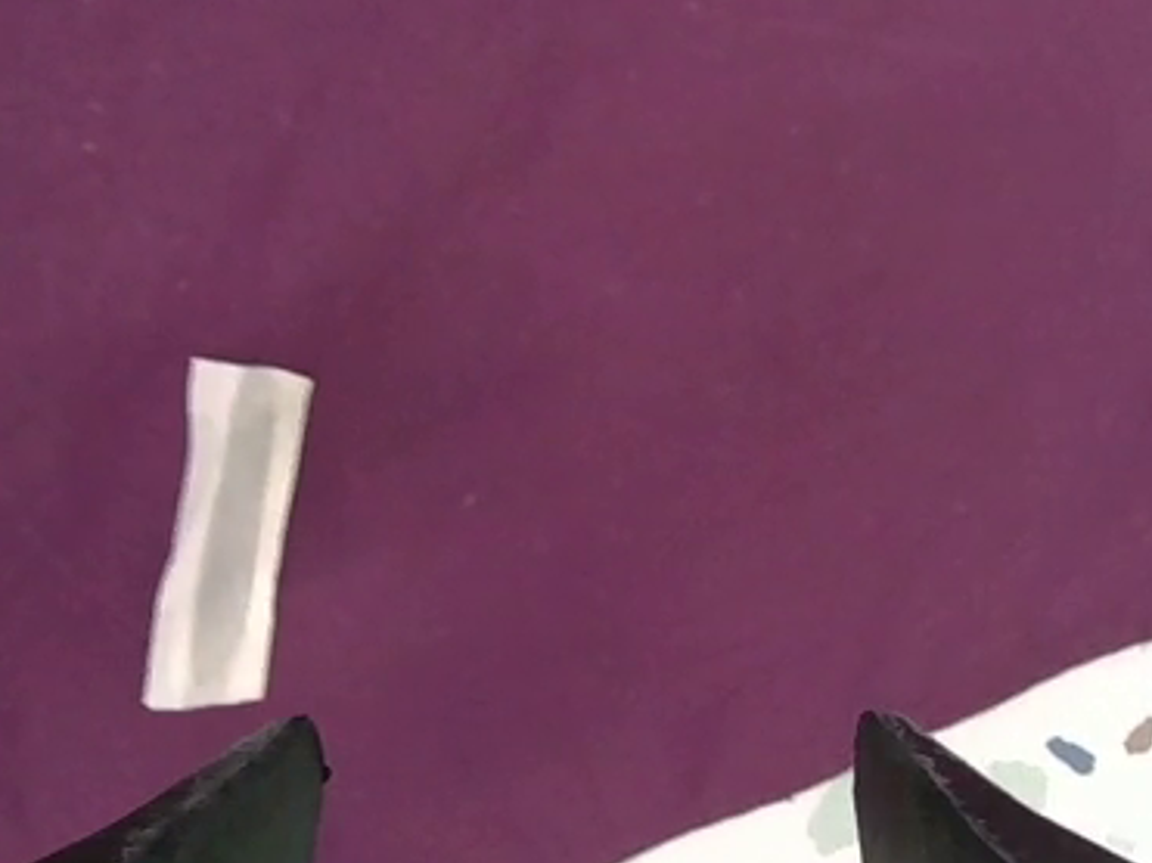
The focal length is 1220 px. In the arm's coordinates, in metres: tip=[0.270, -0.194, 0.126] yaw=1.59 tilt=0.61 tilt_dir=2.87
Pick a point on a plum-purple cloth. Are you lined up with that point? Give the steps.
Plum-purple cloth: pixel (709, 162)
Spot straight below the gripper: (506, 509)
Offset right in the image ~ 0.041 m
Offset up in the image ~ 0.070 m
Image right, in the arm's axes = (cos(yaw), sin(yaw)) = (cos(1.59), sin(1.59)) = (-0.019, 1.000)
Image up, in the arm's axes = (-sin(yaw), cos(yaw)) = (-1.000, -0.019)
Move = offset right * image right + offset up * image up = 0.041 * (-0.019, 1.000) + 0.070 * (-1.000, -0.019) = (-0.071, 0.040) m
New position = tip + move = (0.270, -0.194) + (-0.071, 0.040) = (0.199, -0.154) m
Length of the move = sqrt((-0.071)**2 + 0.040**2) = 0.081 m
Lined up (within 0.02 m)? 0.081 >= 0.02, so no
